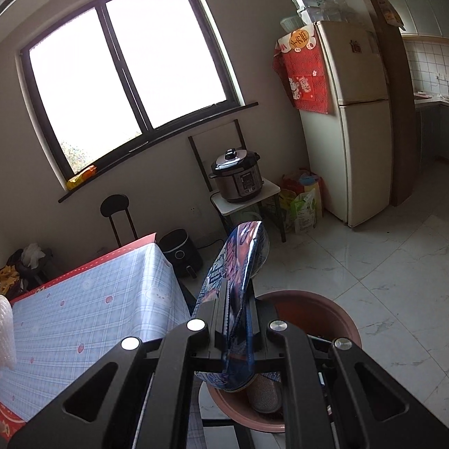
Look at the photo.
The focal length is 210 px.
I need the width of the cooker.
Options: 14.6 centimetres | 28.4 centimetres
28.4 centimetres
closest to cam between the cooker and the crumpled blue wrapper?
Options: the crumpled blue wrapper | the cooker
the crumpled blue wrapper
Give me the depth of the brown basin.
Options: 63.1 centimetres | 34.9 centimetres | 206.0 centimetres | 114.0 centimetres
34.9 centimetres
